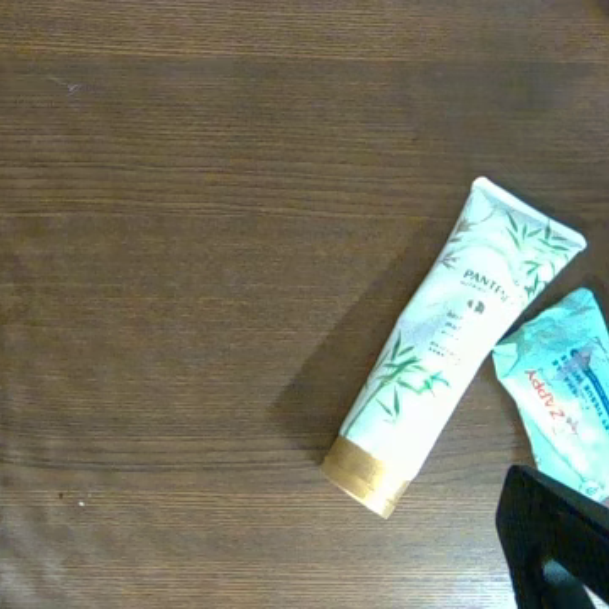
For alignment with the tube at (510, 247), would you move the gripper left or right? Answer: Right.
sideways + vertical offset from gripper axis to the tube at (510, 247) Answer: Right 16.8 centimeters / down 4.1 centimeters.
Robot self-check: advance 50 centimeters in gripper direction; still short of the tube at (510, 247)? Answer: No.
